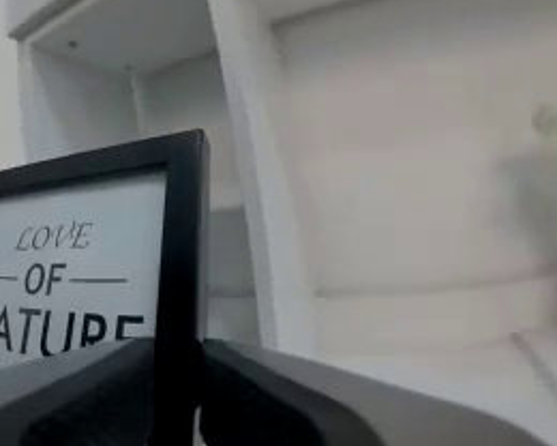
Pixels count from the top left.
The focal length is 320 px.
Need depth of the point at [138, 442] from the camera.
9.5 centimeters.
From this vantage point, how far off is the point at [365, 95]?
46.1 centimeters.
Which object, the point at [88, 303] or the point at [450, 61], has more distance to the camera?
The point at [450, 61].
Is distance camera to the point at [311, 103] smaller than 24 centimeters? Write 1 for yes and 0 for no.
0
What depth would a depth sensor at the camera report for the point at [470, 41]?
41.5 centimeters.
